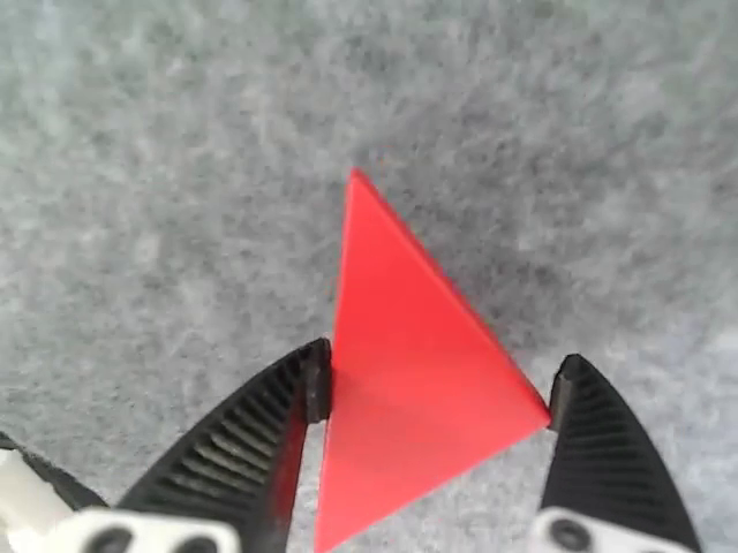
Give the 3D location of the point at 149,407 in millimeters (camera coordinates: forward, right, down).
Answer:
(155, -63, 40)

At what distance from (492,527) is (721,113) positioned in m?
0.131

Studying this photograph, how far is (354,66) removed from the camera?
0.348 feet

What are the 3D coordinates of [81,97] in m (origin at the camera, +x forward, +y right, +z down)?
(0.114, -0.061, -0.037)

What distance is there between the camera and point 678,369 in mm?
129

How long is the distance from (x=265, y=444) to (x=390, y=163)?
0.063 meters

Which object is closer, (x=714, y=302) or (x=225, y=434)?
(x=225, y=434)

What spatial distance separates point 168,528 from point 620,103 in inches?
4.21

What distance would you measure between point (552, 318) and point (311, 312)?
60 mm

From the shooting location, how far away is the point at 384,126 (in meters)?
0.111

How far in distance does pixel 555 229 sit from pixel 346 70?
5.7 centimetres

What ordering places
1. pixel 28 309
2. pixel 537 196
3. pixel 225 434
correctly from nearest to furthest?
pixel 225 434
pixel 537 196
pixel 28 309

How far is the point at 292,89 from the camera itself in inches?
4.32

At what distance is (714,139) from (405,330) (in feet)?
0.236

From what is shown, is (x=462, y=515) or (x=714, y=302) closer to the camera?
(x=714, y=302)

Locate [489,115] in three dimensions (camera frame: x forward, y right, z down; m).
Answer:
(0.107, 0.026, -0.032)

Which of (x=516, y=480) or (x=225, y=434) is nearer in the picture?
(x=225, y=434)

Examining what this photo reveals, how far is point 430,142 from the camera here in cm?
11.1

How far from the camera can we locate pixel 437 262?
124 mm

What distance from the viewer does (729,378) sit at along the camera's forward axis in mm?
129

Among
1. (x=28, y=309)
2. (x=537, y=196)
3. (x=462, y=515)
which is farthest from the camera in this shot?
(x=462, y=515)

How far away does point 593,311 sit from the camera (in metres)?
0.125

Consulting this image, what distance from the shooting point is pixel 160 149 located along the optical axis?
0.386 ft
